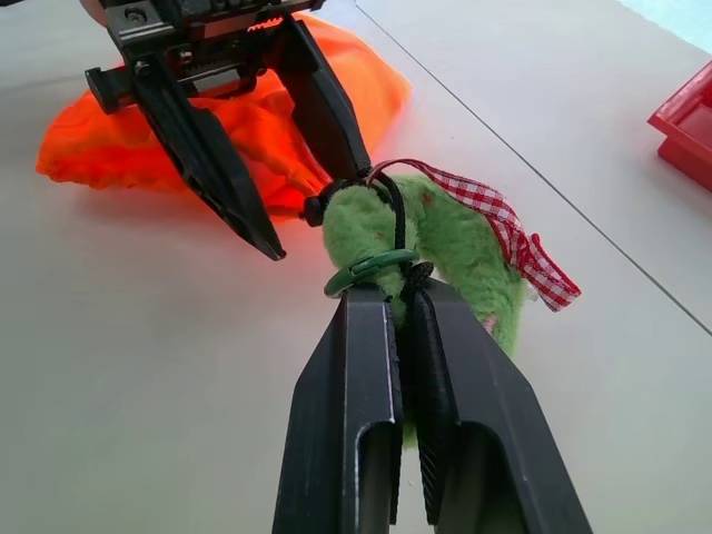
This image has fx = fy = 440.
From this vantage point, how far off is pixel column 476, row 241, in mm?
118
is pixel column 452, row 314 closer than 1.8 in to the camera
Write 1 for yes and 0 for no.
0
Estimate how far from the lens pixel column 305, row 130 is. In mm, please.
178
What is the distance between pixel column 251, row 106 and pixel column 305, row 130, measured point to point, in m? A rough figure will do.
0.02
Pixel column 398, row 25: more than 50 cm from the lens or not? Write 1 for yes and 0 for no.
0
